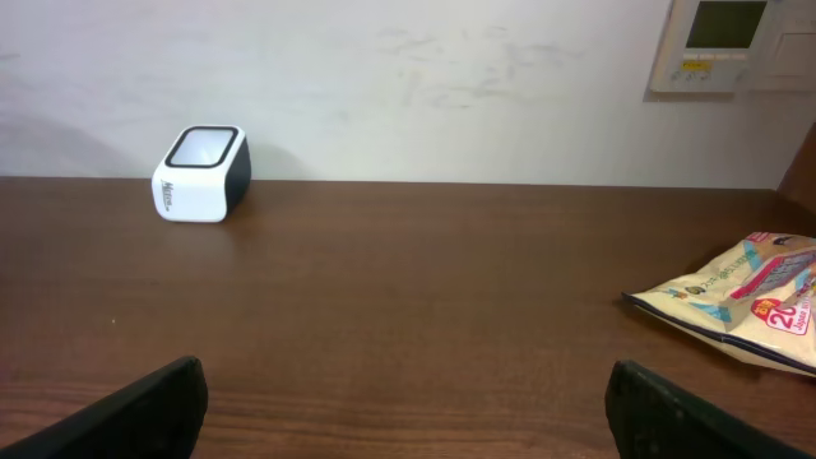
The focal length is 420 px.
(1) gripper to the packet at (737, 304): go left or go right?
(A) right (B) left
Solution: (A) right
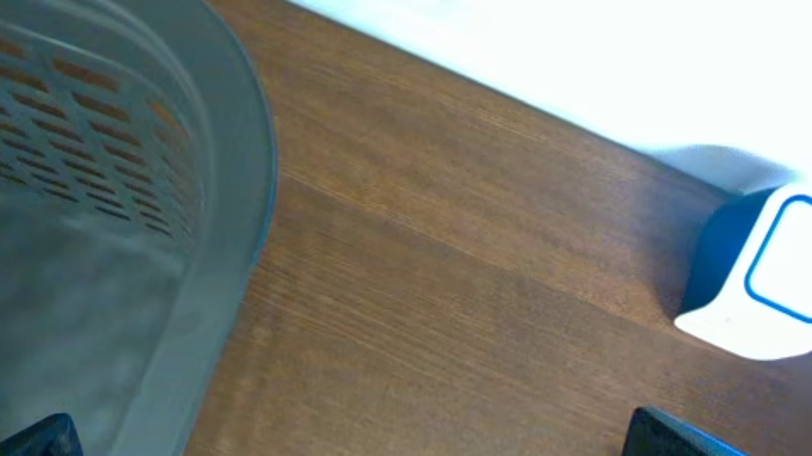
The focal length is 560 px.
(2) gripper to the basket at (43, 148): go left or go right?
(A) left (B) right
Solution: (A) left
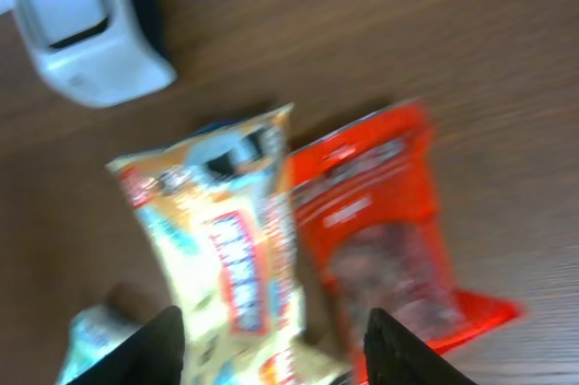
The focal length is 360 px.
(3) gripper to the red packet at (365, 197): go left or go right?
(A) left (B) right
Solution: (B) right
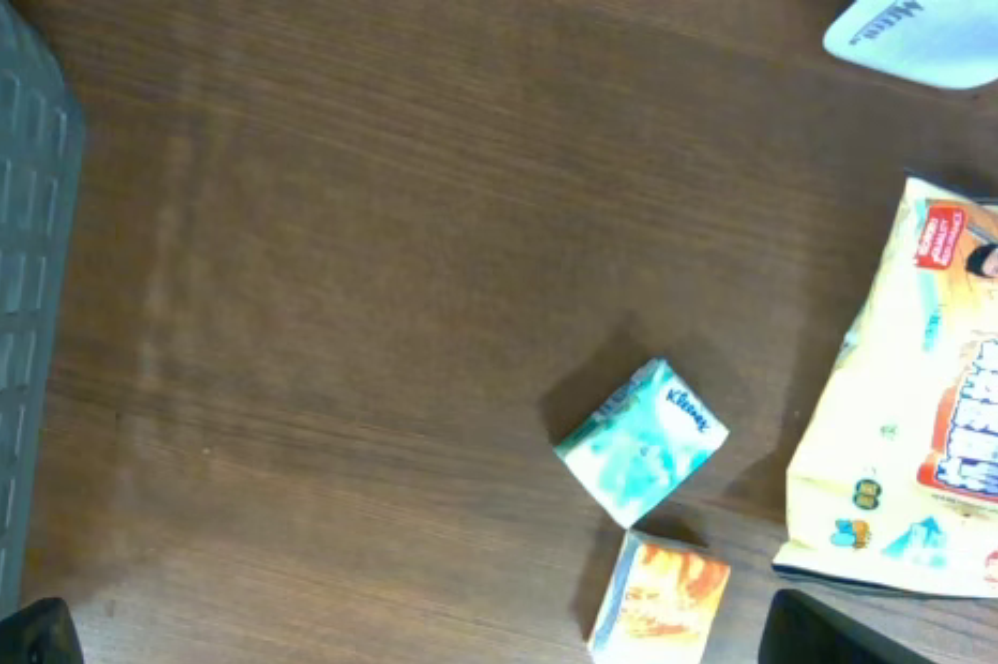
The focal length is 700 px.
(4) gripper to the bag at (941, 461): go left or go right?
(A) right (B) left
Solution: (A) right
